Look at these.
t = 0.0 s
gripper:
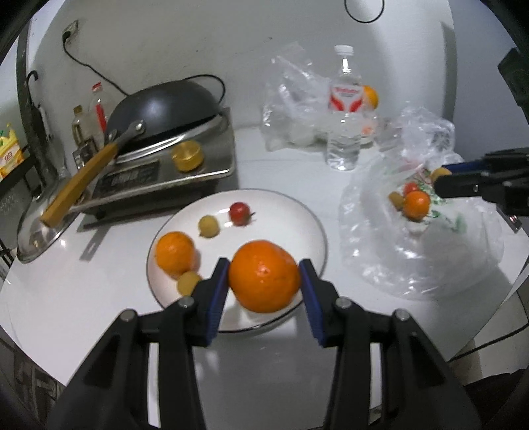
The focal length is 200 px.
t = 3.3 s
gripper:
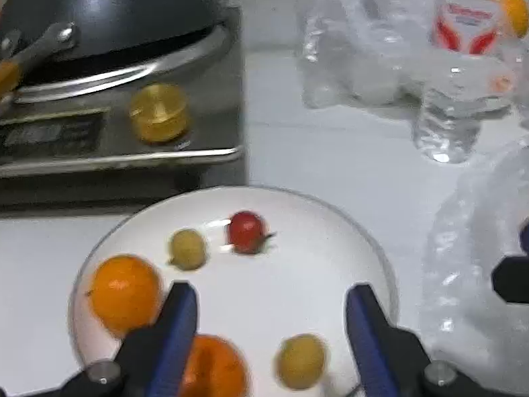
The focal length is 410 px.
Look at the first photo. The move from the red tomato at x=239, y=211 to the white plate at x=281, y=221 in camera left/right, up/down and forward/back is 48 millimeters to the right, 12 millimeters down and 4 millimeters forward.
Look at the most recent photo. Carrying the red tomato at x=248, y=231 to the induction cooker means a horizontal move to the left in the frame.
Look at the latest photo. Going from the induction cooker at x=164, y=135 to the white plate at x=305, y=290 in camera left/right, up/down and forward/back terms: 90 millimeters to the right, 96 millimeters down and 20 millimeters back.
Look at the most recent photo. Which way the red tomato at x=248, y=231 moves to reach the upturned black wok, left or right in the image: left.
